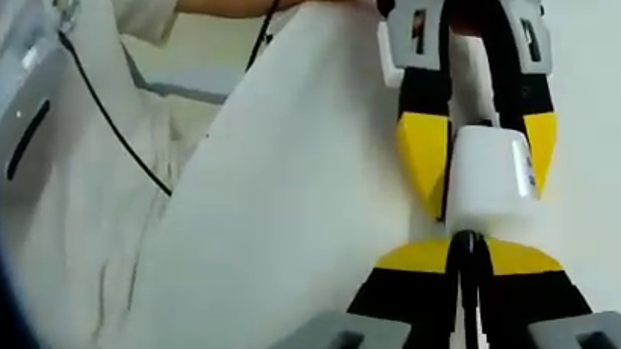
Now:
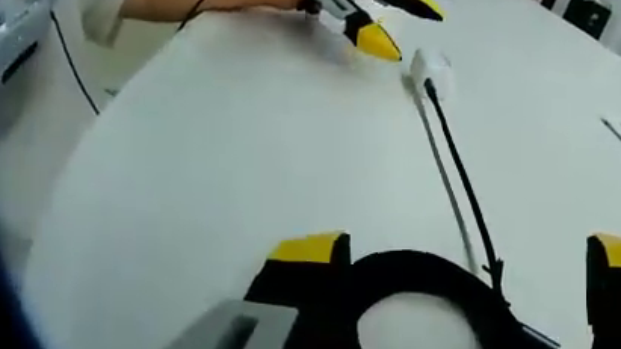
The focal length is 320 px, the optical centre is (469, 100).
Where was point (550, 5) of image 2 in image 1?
out of view
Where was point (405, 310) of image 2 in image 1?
out of view
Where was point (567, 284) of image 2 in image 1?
out of view
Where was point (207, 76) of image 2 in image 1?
[345, 205]
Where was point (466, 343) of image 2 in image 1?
out of view
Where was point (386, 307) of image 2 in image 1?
out of view
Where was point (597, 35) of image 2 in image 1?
out of view
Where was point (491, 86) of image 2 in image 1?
out of view
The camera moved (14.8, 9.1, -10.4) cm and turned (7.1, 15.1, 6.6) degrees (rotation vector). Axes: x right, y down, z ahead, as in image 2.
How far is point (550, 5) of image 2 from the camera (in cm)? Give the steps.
Match in image 1: out of view, so can't triangulate
Estimated depth ≈ 382.6 cm
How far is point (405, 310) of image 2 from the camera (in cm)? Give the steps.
Match in image 1: out of view, so can't triangulate
Estimated depth ≈ 12.8 cm
